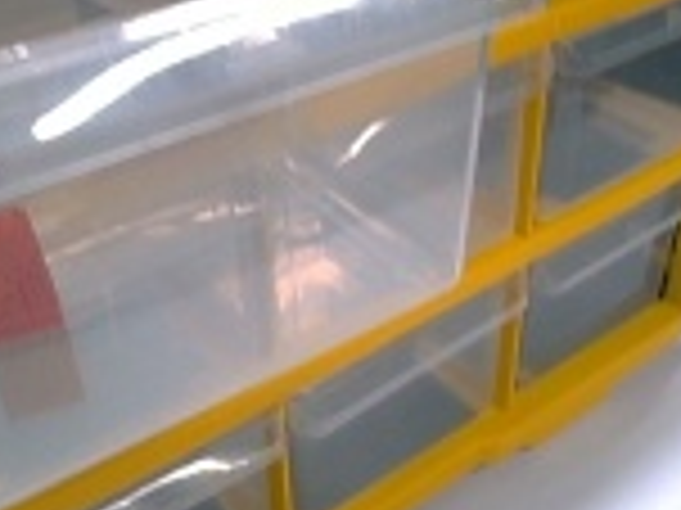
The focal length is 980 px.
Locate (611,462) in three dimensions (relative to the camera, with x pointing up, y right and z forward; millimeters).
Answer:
(-93, 121, 452)

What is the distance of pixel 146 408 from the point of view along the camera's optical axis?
174mm

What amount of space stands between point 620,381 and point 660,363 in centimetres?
3.1

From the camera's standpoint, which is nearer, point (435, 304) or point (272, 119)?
point (272, 119)

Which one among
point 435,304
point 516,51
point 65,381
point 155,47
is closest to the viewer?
point 155,47

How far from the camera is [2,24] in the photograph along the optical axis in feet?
0.613

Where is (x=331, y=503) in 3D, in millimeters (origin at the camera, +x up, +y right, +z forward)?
(-99, -4, 395)

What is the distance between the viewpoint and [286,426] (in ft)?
1.104

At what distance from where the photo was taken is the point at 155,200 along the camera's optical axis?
0.512ft

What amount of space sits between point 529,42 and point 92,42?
234 mm

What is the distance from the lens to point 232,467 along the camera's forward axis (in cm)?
32.5

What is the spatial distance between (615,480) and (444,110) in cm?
30.7

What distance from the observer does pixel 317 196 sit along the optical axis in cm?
17.6

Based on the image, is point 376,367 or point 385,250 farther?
point 376,367

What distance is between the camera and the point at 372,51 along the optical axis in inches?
5.73

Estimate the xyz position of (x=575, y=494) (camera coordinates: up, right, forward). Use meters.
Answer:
(-0.104, 0.101, 0.438)

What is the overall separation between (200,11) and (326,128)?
0.142 feet

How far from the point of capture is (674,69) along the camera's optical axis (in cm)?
40.8

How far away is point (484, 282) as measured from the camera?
1.243 ft

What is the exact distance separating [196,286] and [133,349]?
1.5 cm

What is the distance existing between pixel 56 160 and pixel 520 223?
0.928 ft

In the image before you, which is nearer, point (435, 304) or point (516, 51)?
point (516, 51)

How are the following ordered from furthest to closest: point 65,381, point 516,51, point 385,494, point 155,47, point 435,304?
point 385,494, point 435,304, point 516,51, point 65,381, point 155,47
